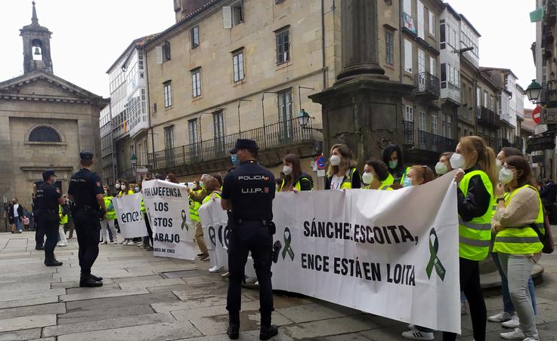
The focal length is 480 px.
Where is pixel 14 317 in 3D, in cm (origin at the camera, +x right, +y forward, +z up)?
(-292, 527, -163)

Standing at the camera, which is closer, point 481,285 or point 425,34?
point 481,285

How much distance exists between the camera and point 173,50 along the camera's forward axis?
33869mm

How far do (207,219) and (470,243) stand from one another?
15.4 feet

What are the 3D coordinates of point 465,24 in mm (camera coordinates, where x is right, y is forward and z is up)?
(14248, 36199, 11117)

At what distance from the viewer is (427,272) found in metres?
3.93

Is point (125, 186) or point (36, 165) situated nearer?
point (125, 186)

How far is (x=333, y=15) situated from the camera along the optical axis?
72.1 feet

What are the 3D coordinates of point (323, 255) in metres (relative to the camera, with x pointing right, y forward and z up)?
(0.50, 5.30, -0.95)

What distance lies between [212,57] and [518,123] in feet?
165

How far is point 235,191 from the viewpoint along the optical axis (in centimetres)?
451

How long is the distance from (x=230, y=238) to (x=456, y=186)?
2106 mm

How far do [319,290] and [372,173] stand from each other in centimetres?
146

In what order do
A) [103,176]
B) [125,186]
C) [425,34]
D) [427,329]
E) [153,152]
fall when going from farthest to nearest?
[103,176]
[153,152]
[425,34]
[125,186]
[427,329]

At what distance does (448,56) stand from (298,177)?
96.3 feet

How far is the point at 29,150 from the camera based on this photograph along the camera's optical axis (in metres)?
39.2

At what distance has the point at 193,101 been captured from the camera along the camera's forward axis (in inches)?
1262

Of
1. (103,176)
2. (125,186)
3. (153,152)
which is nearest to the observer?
(125,186)

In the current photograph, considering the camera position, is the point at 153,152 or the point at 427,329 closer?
the point at 427,329

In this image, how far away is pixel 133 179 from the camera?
4196 cm

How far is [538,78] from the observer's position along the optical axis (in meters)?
33.0

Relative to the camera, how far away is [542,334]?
442 centimetres

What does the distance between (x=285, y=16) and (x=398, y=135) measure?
18.6 meters
